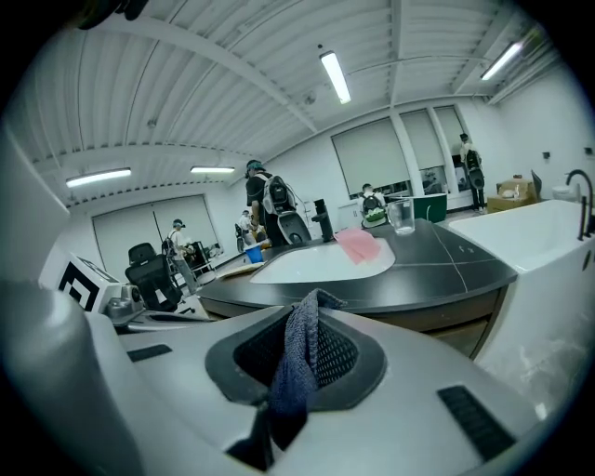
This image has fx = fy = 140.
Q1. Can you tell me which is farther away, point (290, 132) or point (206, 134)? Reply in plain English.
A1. Point (290, 132), by depth.

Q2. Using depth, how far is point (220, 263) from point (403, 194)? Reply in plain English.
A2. Best guess: 5.54 meters.

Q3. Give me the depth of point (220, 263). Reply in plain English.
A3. About 4.20 meters.

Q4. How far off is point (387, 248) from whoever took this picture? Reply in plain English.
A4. I'd estimate 0.37 meters.

